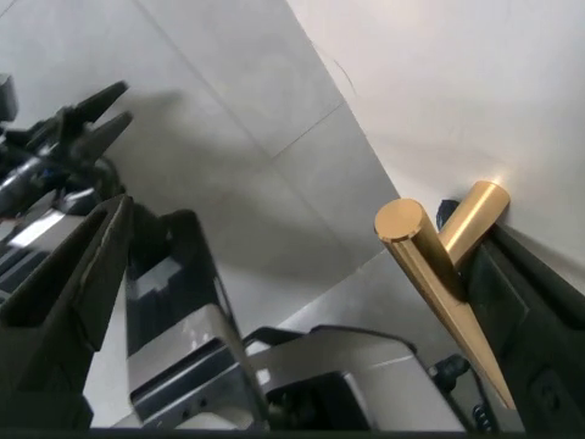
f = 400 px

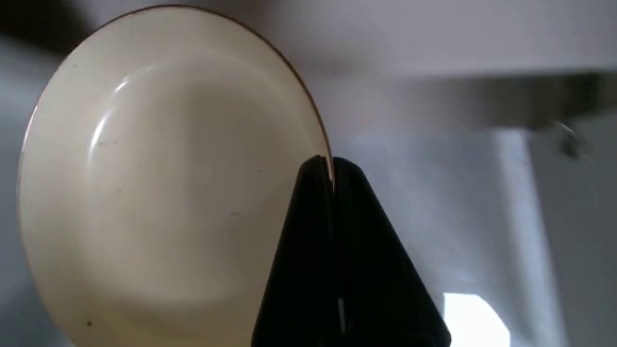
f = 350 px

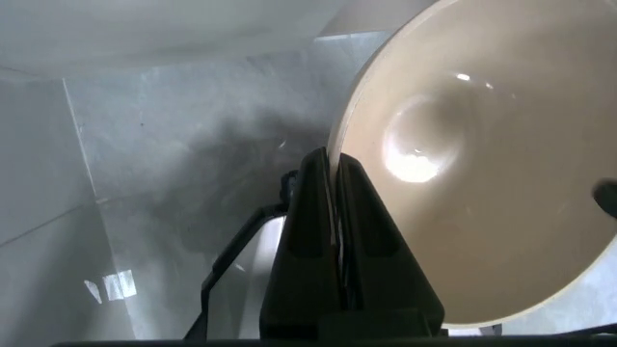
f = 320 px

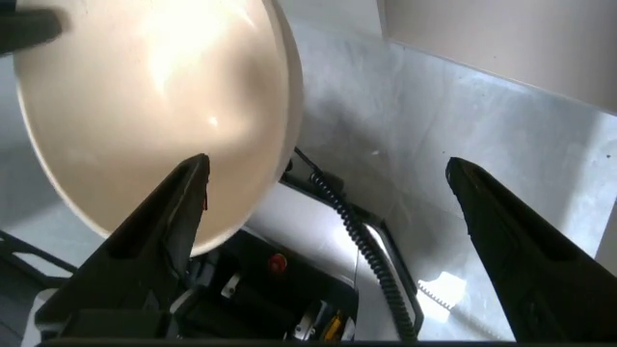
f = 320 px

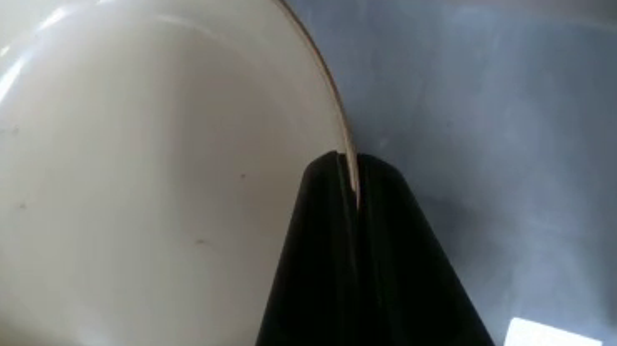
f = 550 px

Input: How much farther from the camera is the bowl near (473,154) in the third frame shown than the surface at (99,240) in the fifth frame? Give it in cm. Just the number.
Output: 2.7
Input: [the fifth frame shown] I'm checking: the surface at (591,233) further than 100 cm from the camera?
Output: no
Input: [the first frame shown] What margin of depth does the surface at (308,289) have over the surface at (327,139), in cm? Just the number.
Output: 23.6
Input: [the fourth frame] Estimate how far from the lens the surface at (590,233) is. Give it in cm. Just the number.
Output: 54.2
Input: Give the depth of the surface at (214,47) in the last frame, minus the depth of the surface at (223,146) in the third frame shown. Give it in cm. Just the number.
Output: -46.7
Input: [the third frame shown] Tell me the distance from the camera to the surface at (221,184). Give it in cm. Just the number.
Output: 63.2
